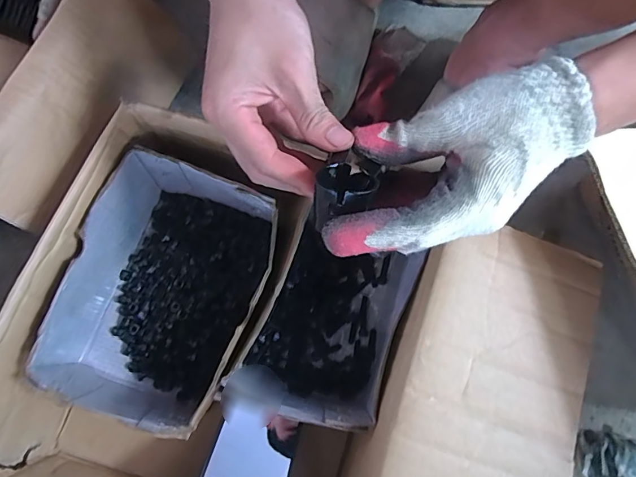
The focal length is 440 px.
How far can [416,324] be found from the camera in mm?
340

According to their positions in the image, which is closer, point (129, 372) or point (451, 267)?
point (451, 267)

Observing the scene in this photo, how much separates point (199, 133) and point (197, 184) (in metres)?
0.053

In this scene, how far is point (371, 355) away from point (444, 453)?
0.450 ft

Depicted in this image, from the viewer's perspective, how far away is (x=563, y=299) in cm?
35.0

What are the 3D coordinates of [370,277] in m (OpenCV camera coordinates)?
(0.055, 0.041, 0.463)

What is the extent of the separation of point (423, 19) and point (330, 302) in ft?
1.248

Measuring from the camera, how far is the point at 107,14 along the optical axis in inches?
16.39

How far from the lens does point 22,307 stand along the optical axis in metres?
0.341

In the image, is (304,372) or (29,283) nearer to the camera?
(29,283)

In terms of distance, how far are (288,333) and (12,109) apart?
31.3cm

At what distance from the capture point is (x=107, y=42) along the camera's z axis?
0.420 m

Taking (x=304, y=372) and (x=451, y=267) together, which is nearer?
(x=451, y=267)

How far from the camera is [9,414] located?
1.189 ft

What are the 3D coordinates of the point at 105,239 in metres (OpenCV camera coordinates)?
(-0.190, 0.001, 0.397)

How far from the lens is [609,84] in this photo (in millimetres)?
239

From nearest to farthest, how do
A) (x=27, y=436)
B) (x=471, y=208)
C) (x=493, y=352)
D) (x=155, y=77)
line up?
1. (x=471, y=208)
2. (x=493, y=352)
3. (x=27, y=436)
4. (x=155, y=77)

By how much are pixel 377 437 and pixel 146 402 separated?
9.16 inches

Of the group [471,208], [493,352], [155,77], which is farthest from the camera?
[155,77]

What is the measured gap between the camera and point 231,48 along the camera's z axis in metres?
0.252

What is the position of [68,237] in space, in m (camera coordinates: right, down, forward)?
(-0.205, -0.001, 0.364)

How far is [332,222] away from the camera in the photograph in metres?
0.241

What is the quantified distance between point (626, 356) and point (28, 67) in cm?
64.7
